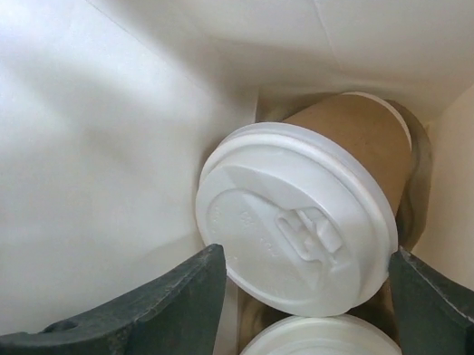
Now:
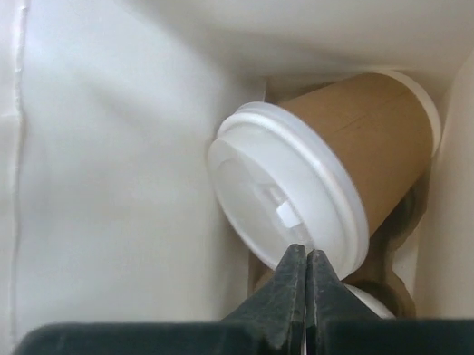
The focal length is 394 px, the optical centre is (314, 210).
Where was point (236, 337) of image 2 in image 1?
on the gripper
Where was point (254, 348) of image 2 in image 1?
on the gripper
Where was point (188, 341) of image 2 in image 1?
on the gripper
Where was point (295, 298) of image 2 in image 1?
on the gripper
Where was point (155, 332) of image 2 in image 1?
on the gripper
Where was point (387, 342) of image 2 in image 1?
on the gripper
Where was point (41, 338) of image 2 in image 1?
on the gripper
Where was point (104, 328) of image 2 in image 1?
on the gripper
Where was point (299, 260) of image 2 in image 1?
on the gripper
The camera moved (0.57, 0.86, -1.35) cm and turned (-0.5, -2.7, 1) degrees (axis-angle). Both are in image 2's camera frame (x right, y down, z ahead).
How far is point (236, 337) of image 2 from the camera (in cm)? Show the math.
Match in image 1: it moves with the camera, so can't triangulate
Depth by eye ≈ 3.4 cm
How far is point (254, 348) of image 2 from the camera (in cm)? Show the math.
Match in image 1: it moves with the camera, so can't triangulate
Depth by eye ≈ 3.7 cm
